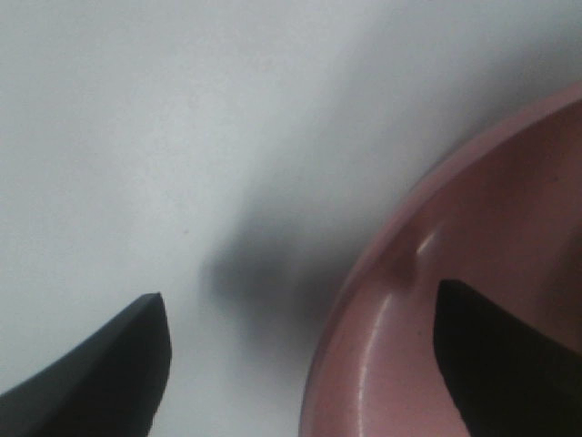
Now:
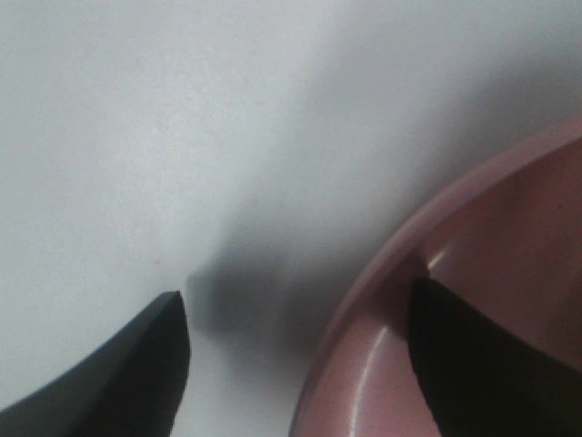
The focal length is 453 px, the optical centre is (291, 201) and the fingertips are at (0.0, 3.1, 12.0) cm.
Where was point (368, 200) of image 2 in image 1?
[379, 174]
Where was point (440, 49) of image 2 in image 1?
[447, 34]
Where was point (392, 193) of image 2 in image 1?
[401, 167]
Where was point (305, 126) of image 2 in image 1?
[321, 104]
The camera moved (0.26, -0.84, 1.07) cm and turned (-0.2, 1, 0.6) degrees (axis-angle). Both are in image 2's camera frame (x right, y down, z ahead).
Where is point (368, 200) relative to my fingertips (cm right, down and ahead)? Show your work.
Same point in image 1: (379, 174)
Lens distortion: small
With the camera's turn undone = (379, 174) rotated by (0.2, -1, -0.6) degrees = (371, 172)
Parallax in y = 172 − 200 = -28 px
Pixels from centre = 172 − 201 = -29 px
Depth = (focal length × move down − pixels from centre × move ahead) ÷ parallax = (453 × (-0.84) − (-29) × 1.07) ÷ (-28) = (-380.52 − (-31.03)) ÷ (-28) = -349.49 ÷ (-28) = 12.5 cm
Right of the camera = (x − centre x) × depth ÷ focal length = (368 − 291) × 12.5 ÷ 453 = 2.1 cm
Down from the camera = (y − centre y) × depth ÷ focal length = (200 − 201) × 12.5 ÷ 453 = 0.0 cm
Offset = (right, down, depth) − fingertips = (2.1, 0.0, 12.5) − (0.0, 3.1, 12.0) = (2.1, -3.1, 0.5) cm
Between the fingers? no
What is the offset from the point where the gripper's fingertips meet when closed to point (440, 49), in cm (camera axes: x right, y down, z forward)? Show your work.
Same point in image 1: (447, 34)
Lens distortion: small
With the camera's turn undone = (447, 34) rotated by (0.2, -1, -0.6) degrees = (437, 32)
Parallax in y = 32 − 49 = -17 px
Pixels from centre = 32 − 201 = -169 px
Depth = (focal length × move down − pixels from centre × move ahead) ÷ parallax = (453 × (-0.84) − (-169) × 1.07) ÷ (-17) = (-380.52 − (-180.83)) ÷ (-17) = -199.69 ÷ (-17) = 11.7 cm
Right of the camera = (x − centre x) × depth ÷ focal length = (440 − 291) × 11.7 ÷ 453 = 3.8 cm
Down from the camera = (y − centre y) × depth ÷ focal length = (49 − 201) × 11.7 ÷ 453 = -3.9 cm
Offset = (right, down, depth) − fingertips = (3.8, -3.9, 11.7) − (0.0, 3.1, 12.0) = (3.8, -7.0, -0.3) cm
Between the fingers? no
